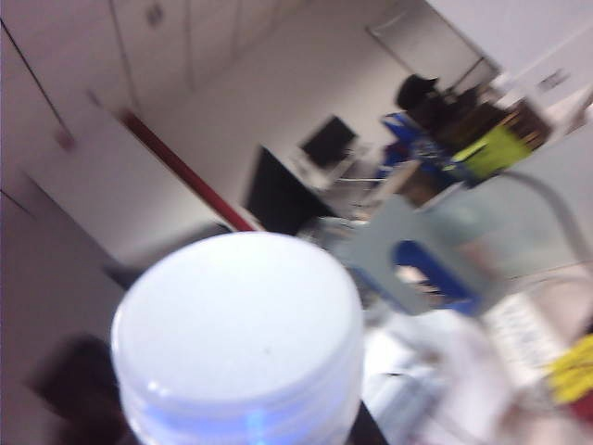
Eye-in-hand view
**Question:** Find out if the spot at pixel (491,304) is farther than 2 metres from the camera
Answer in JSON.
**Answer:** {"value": false}

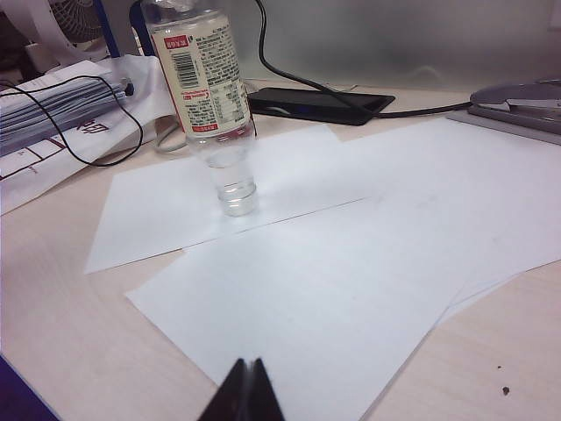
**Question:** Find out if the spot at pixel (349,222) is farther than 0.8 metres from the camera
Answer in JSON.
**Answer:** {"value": false}

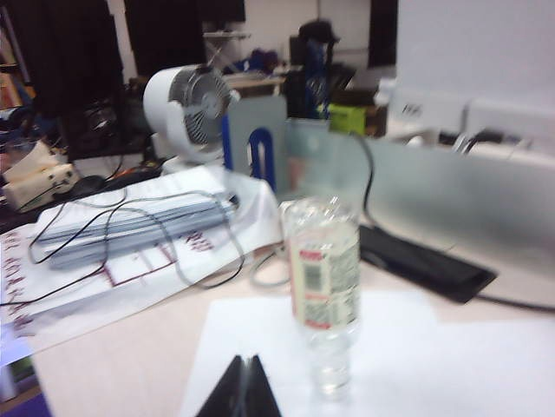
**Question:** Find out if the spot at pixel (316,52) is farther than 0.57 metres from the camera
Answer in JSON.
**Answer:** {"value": true}

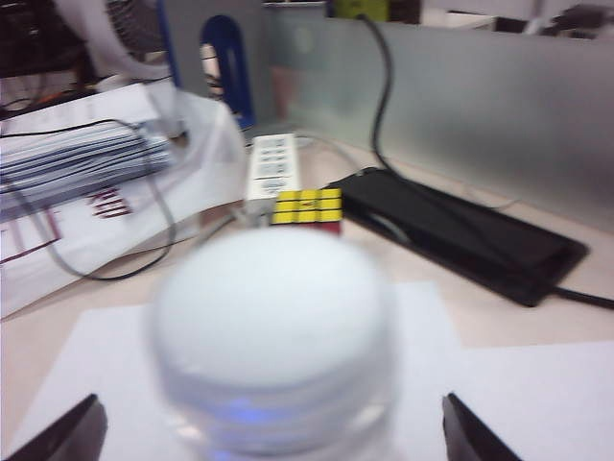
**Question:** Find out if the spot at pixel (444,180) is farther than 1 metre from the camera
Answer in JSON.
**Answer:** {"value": false}

